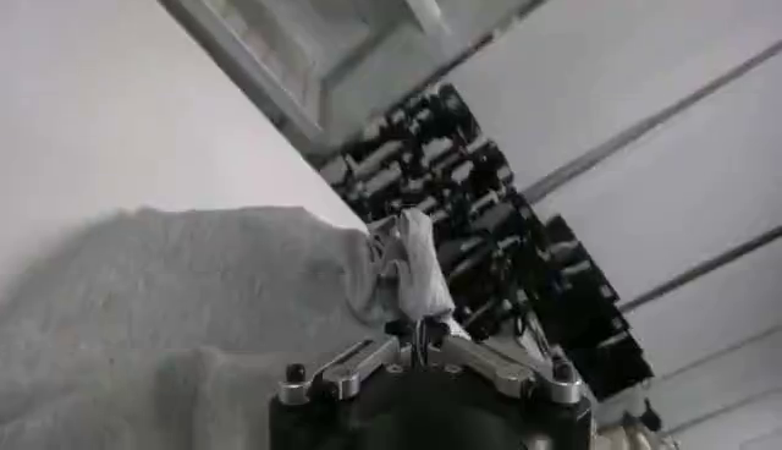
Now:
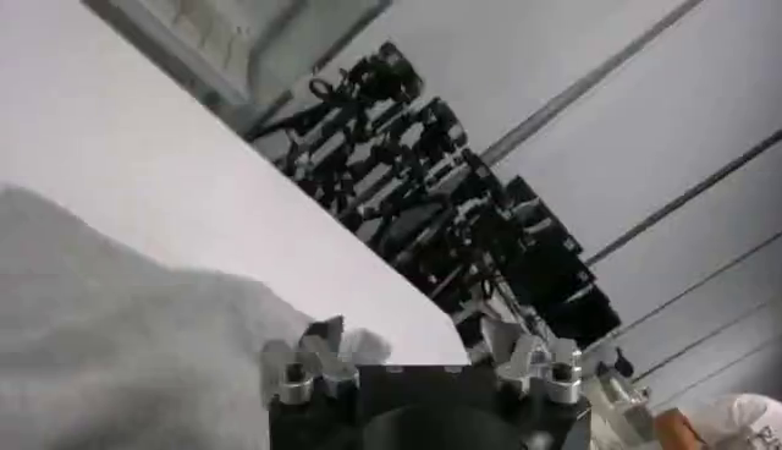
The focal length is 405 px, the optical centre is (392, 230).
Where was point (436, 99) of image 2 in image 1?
[489, 142]
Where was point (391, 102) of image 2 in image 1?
[448, 142]
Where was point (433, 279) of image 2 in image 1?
[466, 310]
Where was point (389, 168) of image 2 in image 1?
[437, 200]
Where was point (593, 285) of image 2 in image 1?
[627, 333]
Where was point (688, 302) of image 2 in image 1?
[728, 362]
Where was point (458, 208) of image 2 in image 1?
[499, 243]
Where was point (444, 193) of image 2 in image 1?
[485, 227]
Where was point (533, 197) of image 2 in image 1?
[572, 239]
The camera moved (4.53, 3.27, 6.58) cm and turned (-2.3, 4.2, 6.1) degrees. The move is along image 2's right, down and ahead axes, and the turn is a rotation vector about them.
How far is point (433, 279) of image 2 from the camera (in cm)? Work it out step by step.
In image 1: (466, 310)
Lens distortion: small
With the camera's turn undone = (466, 310) rotated by (2.3, -4.2, -6.1) degrees = (442, 286)
Disparity in x = 442 - 433 = 9 px, too small to triangulate
Estimated depth ≈ 140.6 cm
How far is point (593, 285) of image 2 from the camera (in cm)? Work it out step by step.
In image 1: (627, 333)
Lens distortion: small
With the camera's turn undone = (627, 333) rotated by (2.3, -4.2, -6.1) degrees = (595, 290)
Disparity in y = 290 - 285 = 5 px, too small to triangulate
Estimated depth ≈ 190.8 cm
